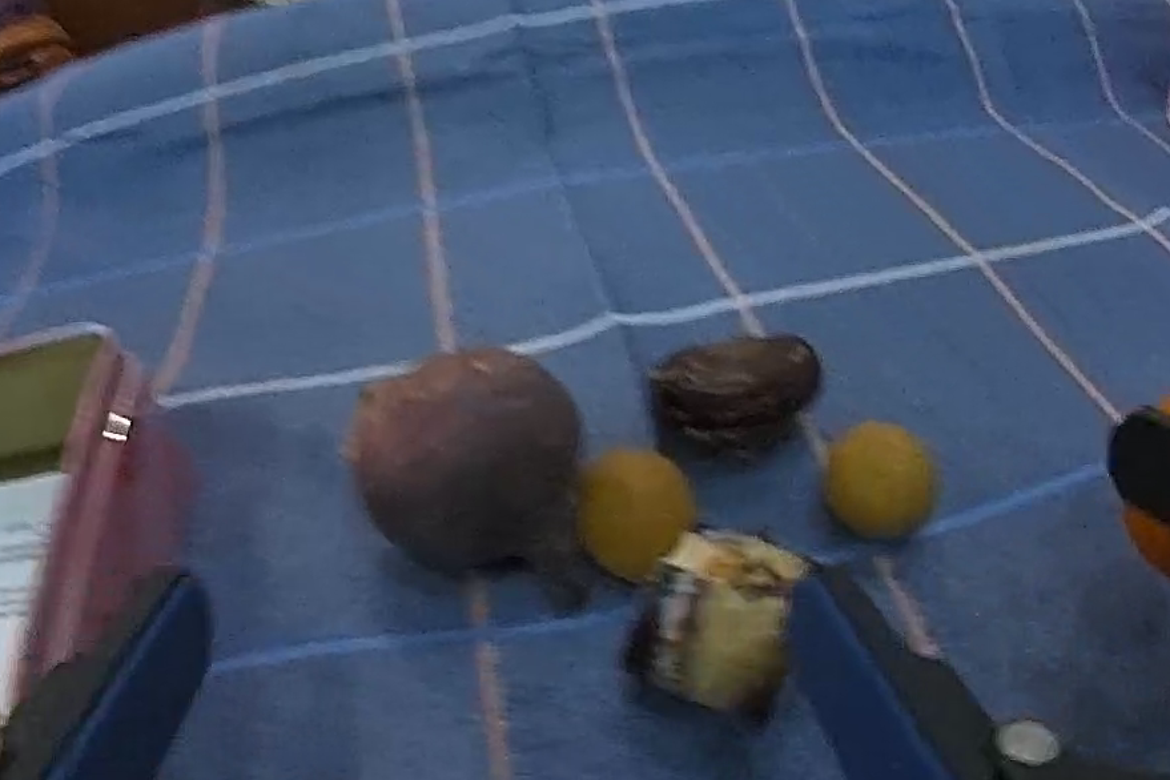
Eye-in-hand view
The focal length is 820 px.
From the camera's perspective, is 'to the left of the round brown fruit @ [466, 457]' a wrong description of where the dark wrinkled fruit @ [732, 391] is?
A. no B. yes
B
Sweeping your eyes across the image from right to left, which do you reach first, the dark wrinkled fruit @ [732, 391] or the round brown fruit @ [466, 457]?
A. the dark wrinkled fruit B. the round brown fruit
A
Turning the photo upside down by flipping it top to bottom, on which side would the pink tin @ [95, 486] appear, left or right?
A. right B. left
B
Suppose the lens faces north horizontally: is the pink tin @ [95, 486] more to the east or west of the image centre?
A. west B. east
A
